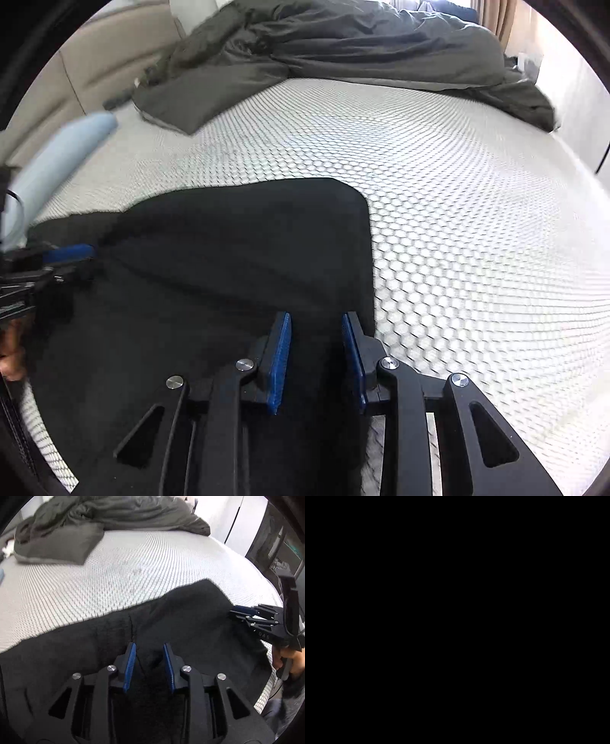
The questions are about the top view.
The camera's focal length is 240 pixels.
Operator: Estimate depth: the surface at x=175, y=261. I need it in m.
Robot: 0.136 metres.
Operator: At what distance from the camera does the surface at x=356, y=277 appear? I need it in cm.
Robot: 12.6 centimetres.
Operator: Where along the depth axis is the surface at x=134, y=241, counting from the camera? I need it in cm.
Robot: 14.5 centimetres.
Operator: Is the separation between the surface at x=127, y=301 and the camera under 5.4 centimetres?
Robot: Nope.
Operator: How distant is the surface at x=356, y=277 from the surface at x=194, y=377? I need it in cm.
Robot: 10.4 centimetres.
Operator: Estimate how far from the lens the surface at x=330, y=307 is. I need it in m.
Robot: 0.118 metres.
